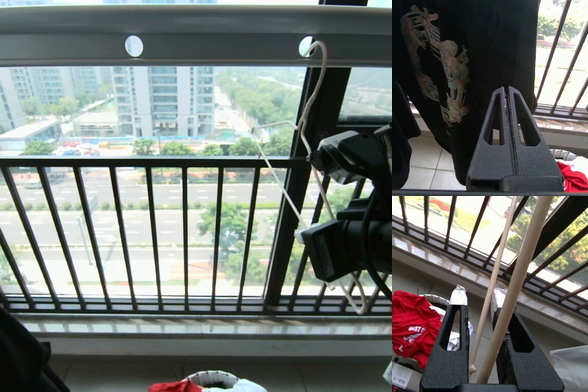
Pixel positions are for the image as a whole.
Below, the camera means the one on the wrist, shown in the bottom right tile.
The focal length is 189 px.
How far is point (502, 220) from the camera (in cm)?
83.6
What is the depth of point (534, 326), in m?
1.45
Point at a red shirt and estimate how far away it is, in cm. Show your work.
Position in the image: (408, 326)
Endpoints: (396, 352), (425, 298)
Size in the image = √((425 − 396)² + (352 − 298)²) = 61 px
Physical size ≈ 30.9 cm
Distance from the camera = focal length × physical size ÷ size in the image = 189 × 30.9 ÷ 61 = 95.7 cm
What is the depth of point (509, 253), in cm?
105.6
